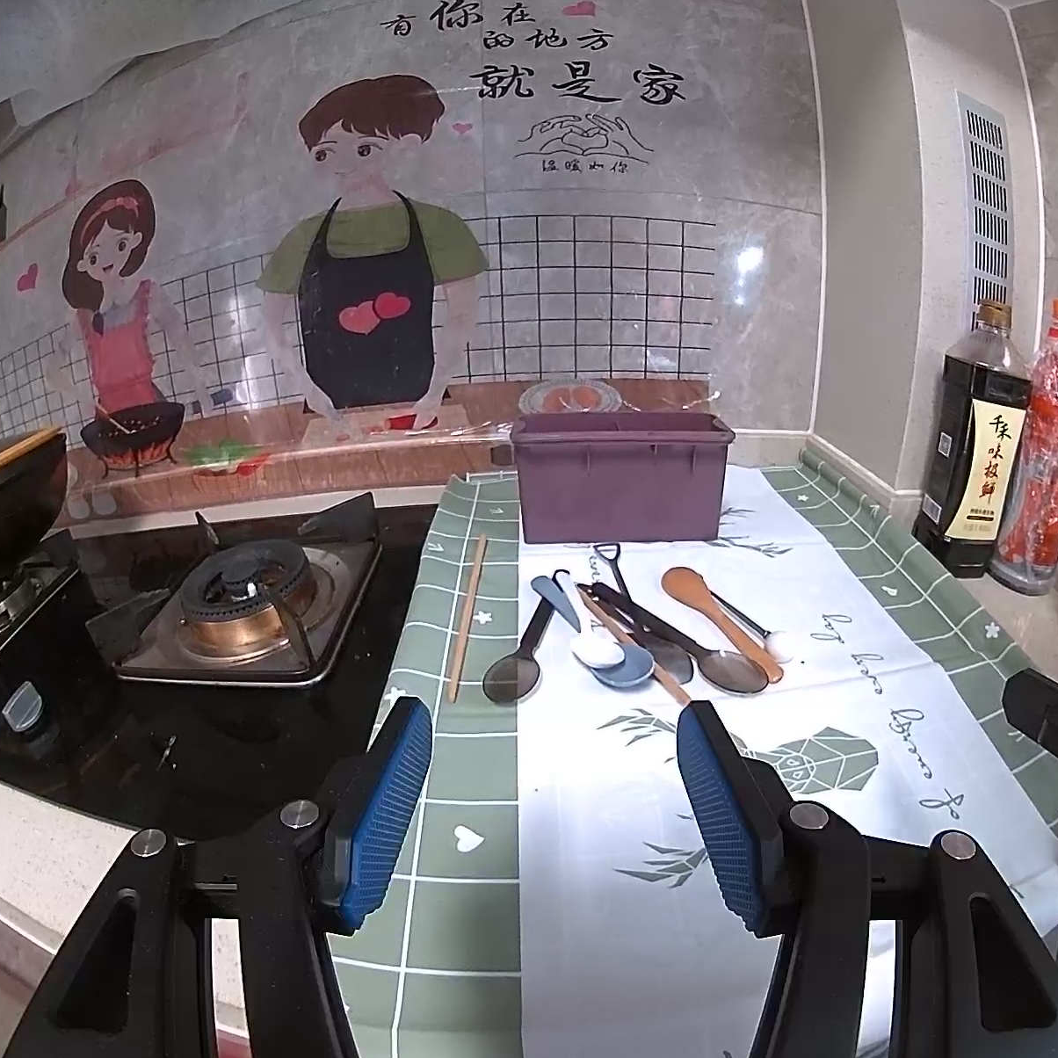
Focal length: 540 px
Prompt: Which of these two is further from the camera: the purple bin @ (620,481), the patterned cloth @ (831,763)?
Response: the purple bin

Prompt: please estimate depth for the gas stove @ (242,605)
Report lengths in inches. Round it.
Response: 14 inches

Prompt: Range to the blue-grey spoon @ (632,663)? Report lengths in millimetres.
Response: 337 millimetres

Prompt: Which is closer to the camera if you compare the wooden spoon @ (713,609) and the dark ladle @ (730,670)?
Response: the dark ladle

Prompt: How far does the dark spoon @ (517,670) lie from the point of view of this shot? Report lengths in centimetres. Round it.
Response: 34 centimetres

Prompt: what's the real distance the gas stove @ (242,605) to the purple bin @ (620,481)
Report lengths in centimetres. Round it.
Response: 33 centimetres

